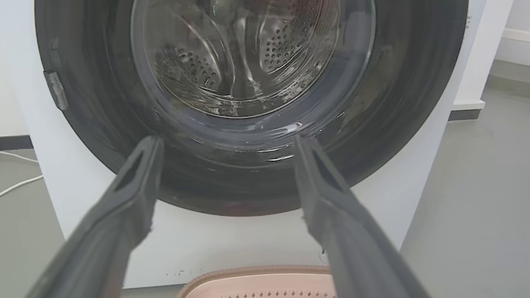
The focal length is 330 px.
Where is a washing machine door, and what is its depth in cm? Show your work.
Location: (86, 60)
Opposite edges: (40, 54), (457, 54)
Size in pixels = 457 - 40 = 417 px
Physical size ≈ 48.8 cm
Depth = focal length * physical size / size in pixels = 330 * 48.8 / 417 = 38.6 cm
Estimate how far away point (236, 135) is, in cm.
49.8
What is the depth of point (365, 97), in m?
0.448
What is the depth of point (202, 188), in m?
0.481
